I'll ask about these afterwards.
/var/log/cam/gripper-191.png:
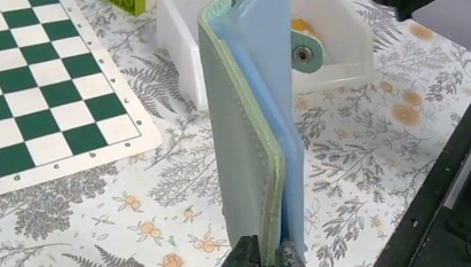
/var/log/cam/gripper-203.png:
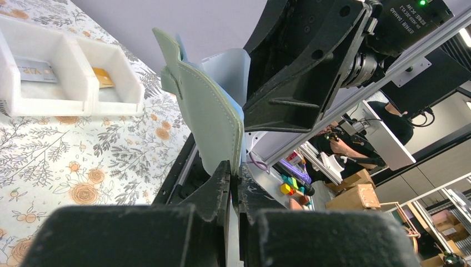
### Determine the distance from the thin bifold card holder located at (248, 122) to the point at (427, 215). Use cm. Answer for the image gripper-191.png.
roughly 47 cm

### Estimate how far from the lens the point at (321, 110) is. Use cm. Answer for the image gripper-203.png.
Depth: 20 cm.

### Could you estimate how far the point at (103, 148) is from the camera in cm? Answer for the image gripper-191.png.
I'd say 53 cm.

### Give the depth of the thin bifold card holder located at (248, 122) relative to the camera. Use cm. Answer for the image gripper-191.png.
12 cm, roughly.

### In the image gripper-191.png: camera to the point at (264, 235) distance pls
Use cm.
It's roughly 12 cm from the lens.

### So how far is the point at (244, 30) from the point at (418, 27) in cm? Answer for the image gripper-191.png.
Around 73 cm, point to point.

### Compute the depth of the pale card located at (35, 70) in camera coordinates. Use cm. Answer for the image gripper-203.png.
Estimated at 46 cm.

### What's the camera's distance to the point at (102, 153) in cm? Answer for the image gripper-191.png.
I'd say 52 cm.

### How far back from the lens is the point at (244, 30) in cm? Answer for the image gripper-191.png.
Estimated at 15 cm.

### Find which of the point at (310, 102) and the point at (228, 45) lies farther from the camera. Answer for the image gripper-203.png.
That would be the point at (228, 45).

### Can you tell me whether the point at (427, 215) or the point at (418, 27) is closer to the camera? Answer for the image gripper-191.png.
That's the point at (427, 215).

